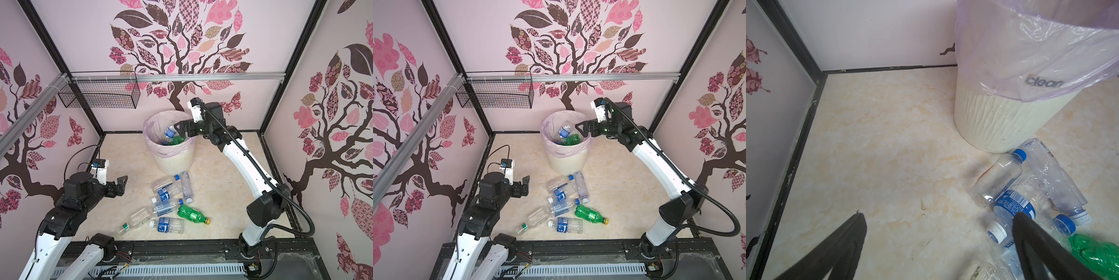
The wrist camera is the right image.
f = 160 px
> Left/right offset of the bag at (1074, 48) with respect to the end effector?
Around 6.0 in to the right.
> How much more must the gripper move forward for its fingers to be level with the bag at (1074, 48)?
5.1 in from the fingertips.
